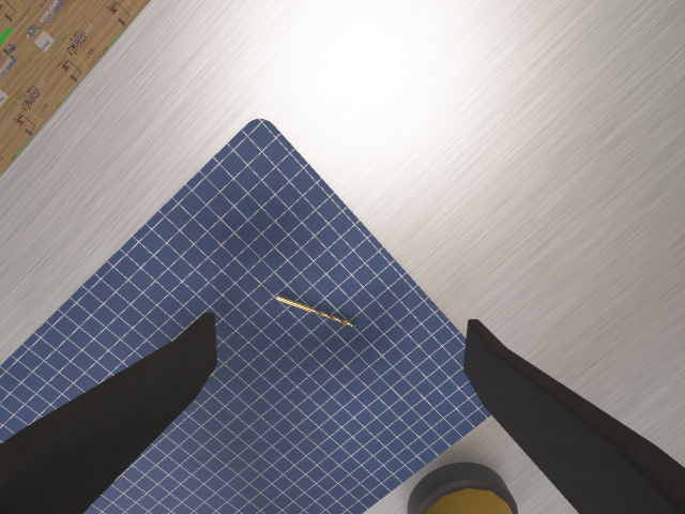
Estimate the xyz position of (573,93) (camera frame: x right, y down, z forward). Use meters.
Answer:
(0.152, -0.108, 0.272)

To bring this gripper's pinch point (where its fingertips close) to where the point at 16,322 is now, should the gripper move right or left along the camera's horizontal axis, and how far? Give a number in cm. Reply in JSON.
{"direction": "left", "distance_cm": 22.9}

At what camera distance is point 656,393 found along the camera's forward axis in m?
0.34

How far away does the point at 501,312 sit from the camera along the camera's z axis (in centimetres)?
31.1

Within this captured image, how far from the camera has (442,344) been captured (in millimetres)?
314

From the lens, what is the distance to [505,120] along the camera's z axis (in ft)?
0.90

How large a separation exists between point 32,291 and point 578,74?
396mm

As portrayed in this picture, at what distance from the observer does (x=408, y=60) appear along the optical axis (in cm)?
26.0

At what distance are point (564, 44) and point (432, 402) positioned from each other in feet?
0.88

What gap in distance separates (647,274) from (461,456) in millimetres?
204

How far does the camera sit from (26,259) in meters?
0.28

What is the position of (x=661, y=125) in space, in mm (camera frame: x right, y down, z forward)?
(218, -90, 281)

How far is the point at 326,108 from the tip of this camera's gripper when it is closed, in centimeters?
16.1

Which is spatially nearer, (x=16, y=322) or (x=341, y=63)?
(x=341, y=63)

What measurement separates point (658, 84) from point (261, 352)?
0.33 metres

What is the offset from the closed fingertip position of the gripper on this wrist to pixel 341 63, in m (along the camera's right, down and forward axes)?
(0.000, -0.157, 0.086)

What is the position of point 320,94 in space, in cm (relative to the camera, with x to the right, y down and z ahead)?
(-1.4, -10.3, 26.2)

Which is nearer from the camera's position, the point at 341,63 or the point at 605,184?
the point at 341,63

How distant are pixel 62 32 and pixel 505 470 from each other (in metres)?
1.23

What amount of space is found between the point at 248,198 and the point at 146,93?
0.290 feet

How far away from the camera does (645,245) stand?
11.98 inches

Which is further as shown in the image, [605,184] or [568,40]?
[605,184]

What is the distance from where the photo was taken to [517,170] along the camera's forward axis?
0.28m

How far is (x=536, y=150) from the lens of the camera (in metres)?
0.28
